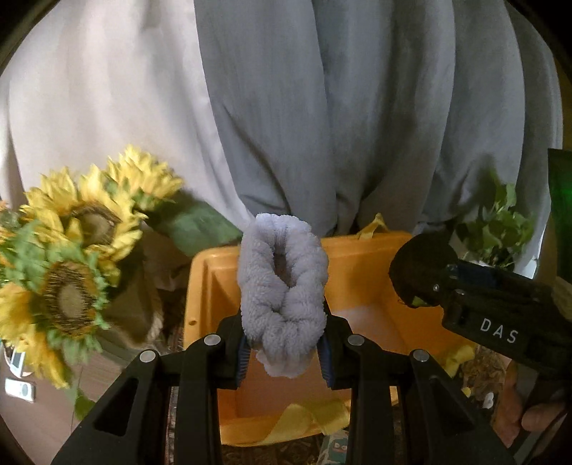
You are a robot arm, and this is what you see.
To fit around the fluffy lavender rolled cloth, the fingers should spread 3.7 cm.
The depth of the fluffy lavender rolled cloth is 9.9 cm.
